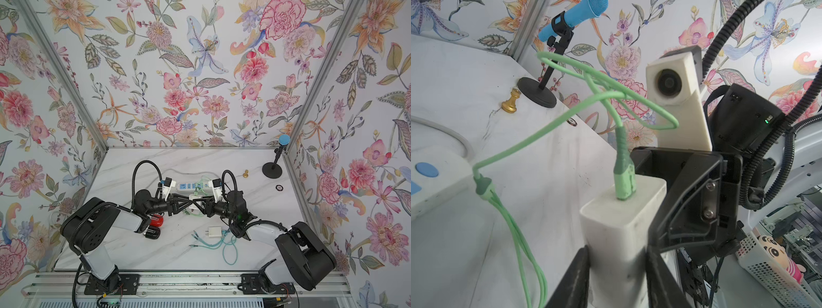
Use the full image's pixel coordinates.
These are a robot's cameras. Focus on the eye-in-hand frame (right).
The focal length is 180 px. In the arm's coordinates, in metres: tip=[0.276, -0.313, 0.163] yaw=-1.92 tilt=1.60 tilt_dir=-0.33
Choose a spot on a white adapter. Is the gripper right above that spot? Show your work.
White adapter: at (614, 222)
Spot straight below the gripper: (619, 258)
Offset right in the picture ≈ -0.019 m
Offset up in the picture ≈ -0.006 m (measured in the arm's xy plane; from this camera angle, the point appears above the landing spot)
Picture right, in the arm's axes = (cos(yaw), sin(yaw)) = (cos(-1.92), sin(-1.92)) = (-0.342, -0.940)
Picture up, in the arm's axes = (-sin(yaw), cos(yaw)) = (0.940, -0.342)
Move = offset right · picture right + offset up · picture up = -0.019 · (-0.342, -0.940) + (-0.006) · (0.940, -0.342) = (0.001, 0.020) m
New position = tip + move = (0.276, -0.313) + (0.001, 0.020) = (0.277, -0.293) m
Length of the move = √(0.001² + 0.020²) = 0.02002 m
Lined up (within 0.02 m)? 0.02002 ≥ 0.02, so no
